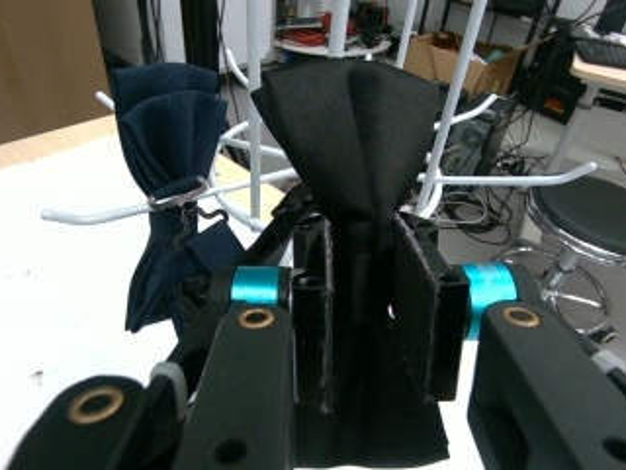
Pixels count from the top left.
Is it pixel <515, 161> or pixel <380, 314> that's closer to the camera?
Pixel <380, 314>
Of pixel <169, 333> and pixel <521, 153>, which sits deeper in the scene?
Pixel <521, 153>
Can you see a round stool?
Yep
